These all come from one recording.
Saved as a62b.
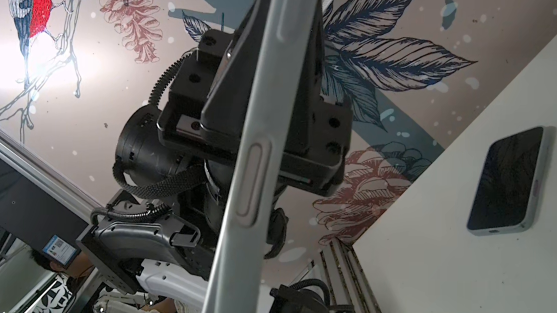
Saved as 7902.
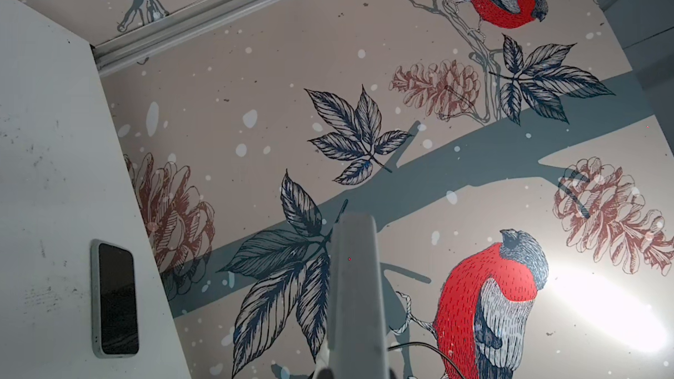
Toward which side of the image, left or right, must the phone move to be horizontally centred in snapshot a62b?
Left
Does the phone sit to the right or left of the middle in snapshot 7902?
Left
